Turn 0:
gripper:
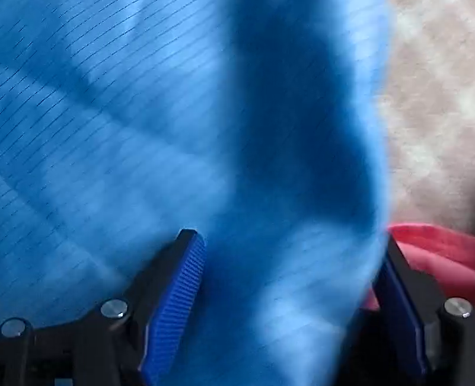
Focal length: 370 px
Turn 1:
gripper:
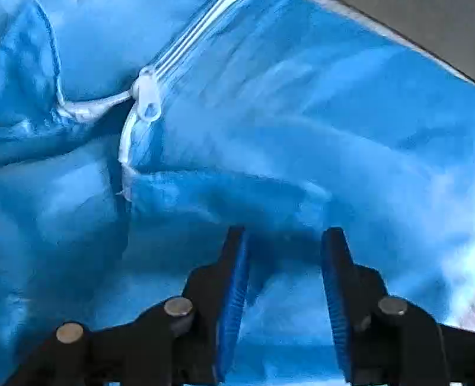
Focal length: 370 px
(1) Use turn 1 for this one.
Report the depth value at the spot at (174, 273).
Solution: ~4.8 inches.
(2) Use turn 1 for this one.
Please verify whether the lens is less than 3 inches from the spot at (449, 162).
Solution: No.
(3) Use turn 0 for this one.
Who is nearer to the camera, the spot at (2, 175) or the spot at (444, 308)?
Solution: The spot at (444, 308).
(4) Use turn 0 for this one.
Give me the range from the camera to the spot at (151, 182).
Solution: ~4.4 inches.
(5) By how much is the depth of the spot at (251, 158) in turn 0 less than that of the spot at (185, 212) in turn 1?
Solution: 1.0 inches.
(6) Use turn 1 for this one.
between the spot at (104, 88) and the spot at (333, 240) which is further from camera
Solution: The spot at (104, 88).
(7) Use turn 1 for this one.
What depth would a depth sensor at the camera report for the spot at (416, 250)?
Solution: ~4.4 inches.
